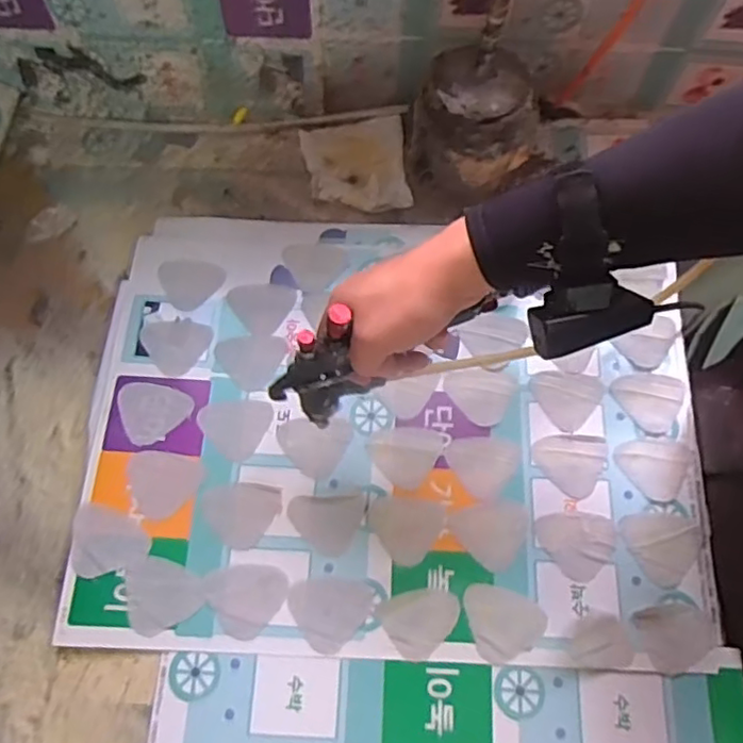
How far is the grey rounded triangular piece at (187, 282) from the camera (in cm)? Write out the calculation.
Edges: (158, 276), (225, 276)
True span ~ 6.4 cm
Span in the image = 225 - 158 = 67 px
Focal length ~ 650 px
Depth = focal length * true span / span in the image = 650 * 6.4 / 67 = 62.1 cm
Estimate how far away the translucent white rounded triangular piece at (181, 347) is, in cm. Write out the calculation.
Edges: (140, 338), (212, 338)
True span ~ 6.5 cm
Span in the image = 212 - 140 = 72 px
Depth = focal length * true span / span in the image = 650 * 6.5 / 72 = 58.7 cm
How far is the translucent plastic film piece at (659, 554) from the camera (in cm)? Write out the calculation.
Edges: (619, 532), (700, 533)
True span ~ 6.7 cm
Span in the image = sqrt((700 - 619)**2 + (533 - 532)**2) = 81 px
Depth = focal length * true span / span in the image = 650 * 6.7 / 81 = 53.8 cm
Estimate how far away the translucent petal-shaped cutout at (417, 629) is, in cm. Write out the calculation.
Edges: (375, 615), (459, 615)
True span ~ 6.8 cm
Span in the image = 459 - 375 = 84 px
Depth = focal length * true span / span in the image = 650 * 6.8 / 84 = 52.6 cm
